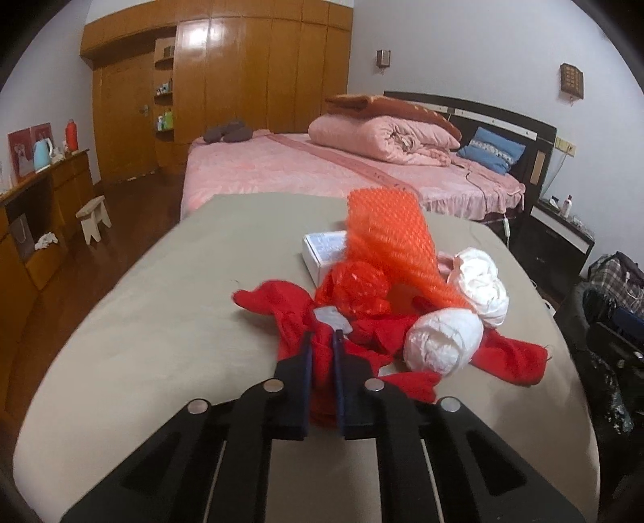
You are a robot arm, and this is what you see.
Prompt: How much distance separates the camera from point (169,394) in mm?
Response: 137 millimeters

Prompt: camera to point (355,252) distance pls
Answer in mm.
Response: 178 millimeters

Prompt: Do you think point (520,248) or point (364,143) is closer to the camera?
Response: point (364,143)

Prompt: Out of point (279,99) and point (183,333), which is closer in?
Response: point (183,333)

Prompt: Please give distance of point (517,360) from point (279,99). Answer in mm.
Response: 3324 millimeters

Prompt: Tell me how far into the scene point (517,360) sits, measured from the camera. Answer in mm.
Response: 156 millimeters

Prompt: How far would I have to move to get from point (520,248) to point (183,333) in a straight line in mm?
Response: 1723 millimeters

